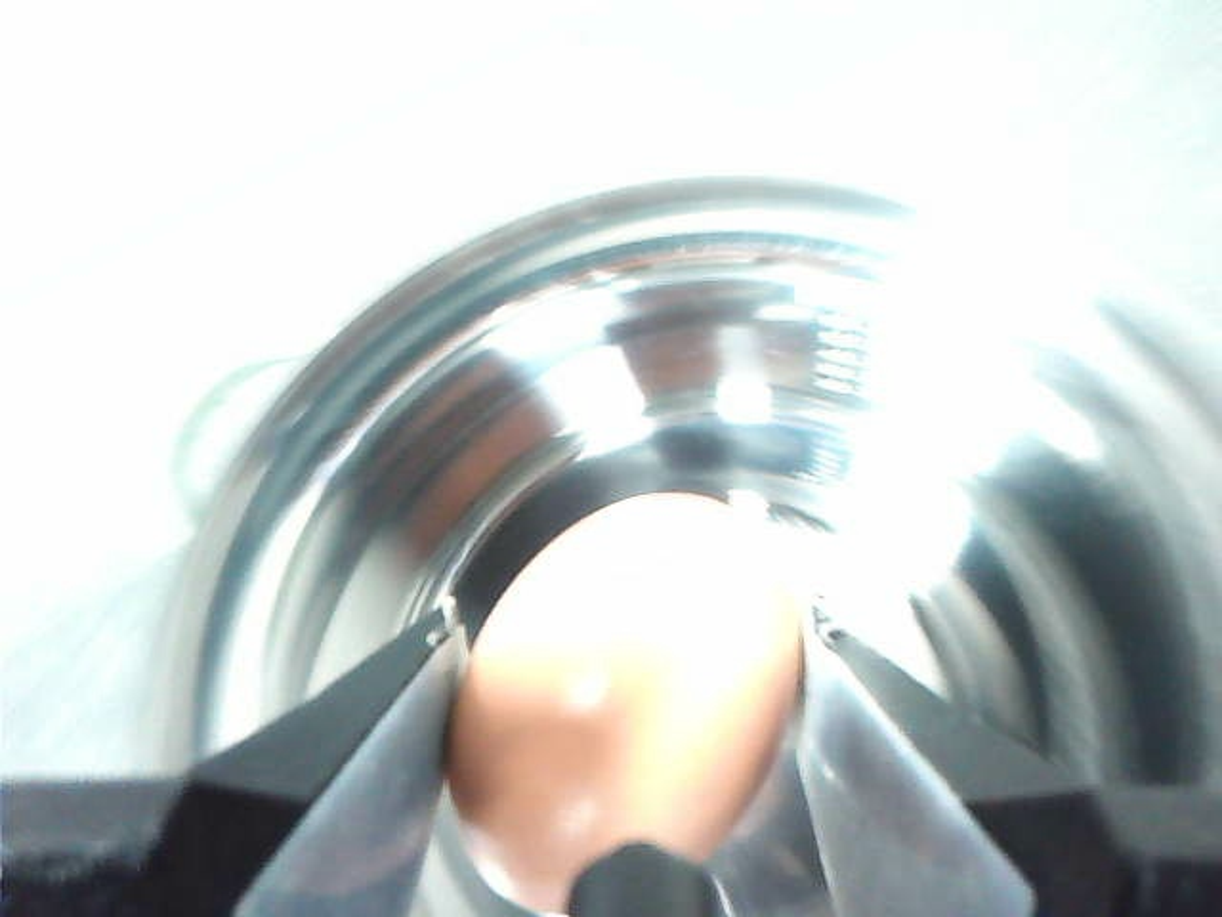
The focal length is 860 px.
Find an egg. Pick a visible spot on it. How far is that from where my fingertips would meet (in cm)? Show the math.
Where the fingertips would meet: pixel (625, 621), depth: about 13.4 cm
Egg: pixel (631, 669), depth: about 10.3 cm
Forward = object depth - fingertip depth = 10.3 - 13.4 = -3.1 cm
Right of the fingertips: about 0.1 cm
Down from the fingertips: about 0.0 cm
Distance = sqrt(forward^2 + right^2 + down^2) = sqrt((-3.1)^2 + 0.1^2 + 0.0^2) = 3.1 cm
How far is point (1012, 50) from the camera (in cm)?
36.8
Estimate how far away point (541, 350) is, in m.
0.221
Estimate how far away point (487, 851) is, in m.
0.104
